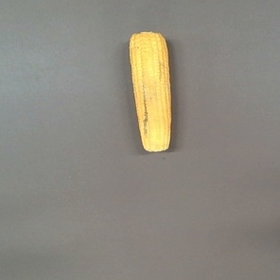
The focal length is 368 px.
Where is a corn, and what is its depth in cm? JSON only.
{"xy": [152, 91], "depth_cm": 47.0}
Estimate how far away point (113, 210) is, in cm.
55.3
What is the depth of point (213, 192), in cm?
54.6
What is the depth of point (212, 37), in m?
0.50
